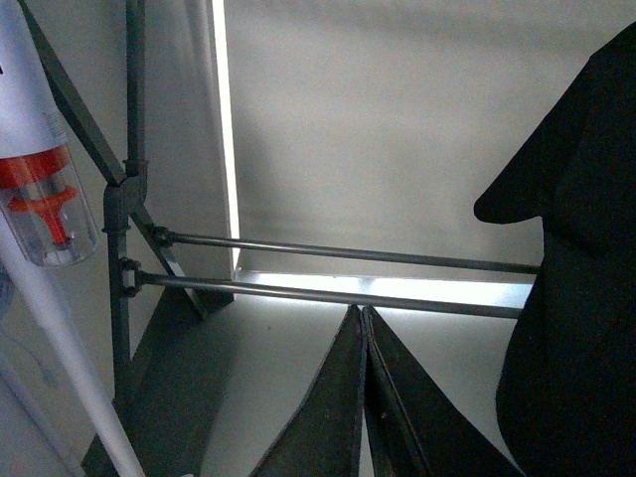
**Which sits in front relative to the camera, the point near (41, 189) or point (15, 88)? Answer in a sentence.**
Between point (15, 88) and the point near (41, 189), the nearer to the camera turns out to be point (15, 88).

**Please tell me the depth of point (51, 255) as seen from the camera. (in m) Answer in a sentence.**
From the lens, point (51, 255) is about 0.527 m away.

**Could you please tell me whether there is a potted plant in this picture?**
No, there isn't.

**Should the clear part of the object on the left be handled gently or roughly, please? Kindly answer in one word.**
Gently

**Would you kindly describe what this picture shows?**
A dark metal frame with two horizontal bars stands against a pale background, with a white device with a clear and red section on the left, dark cloth-like material on the right, and dark pointed gripper tips at the bottom.

